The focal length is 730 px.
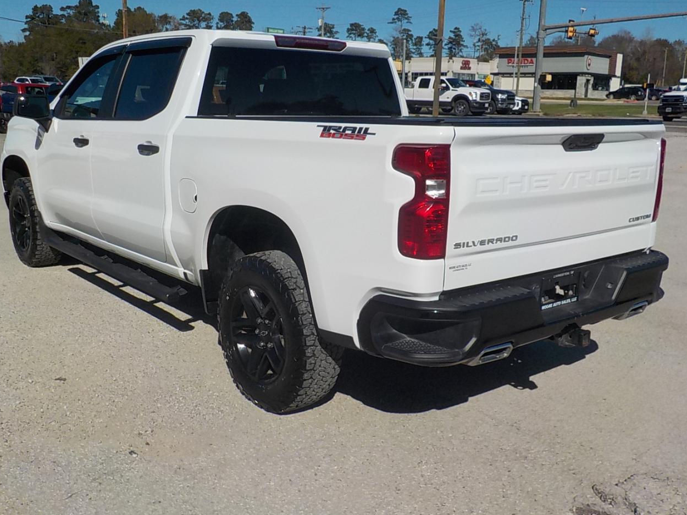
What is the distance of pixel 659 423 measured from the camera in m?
3.91

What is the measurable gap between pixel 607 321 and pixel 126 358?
11.6ft

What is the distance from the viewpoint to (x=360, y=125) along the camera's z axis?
10.4 ft

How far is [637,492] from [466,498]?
75 centimetres

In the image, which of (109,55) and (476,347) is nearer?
(476,347)

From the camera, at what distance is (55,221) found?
6033 mm

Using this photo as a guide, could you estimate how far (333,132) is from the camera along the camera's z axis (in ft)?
10.7

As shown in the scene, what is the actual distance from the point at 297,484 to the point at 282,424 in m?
0.60

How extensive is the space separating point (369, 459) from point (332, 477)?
247mm

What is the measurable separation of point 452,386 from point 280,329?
122 centimetres

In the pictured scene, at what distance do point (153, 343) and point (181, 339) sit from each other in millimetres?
193

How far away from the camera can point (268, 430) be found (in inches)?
148

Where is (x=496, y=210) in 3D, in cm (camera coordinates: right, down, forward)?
(67, -20, 322)

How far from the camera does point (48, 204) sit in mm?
5982

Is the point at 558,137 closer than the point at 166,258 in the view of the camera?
Yes

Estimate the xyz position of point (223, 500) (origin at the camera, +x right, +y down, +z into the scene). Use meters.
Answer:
(-0.51, 1.03, 3.12)

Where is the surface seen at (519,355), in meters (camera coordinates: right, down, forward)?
(1.17, 0.65, 4.94)

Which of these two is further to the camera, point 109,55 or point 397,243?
point 109,55

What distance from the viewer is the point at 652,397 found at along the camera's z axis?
425cm

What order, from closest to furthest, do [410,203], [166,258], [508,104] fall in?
[410,203] → [166,258] → [508,104]

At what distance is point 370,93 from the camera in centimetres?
534

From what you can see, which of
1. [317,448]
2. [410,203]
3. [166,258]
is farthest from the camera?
[166,258]

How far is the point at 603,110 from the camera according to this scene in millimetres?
48524
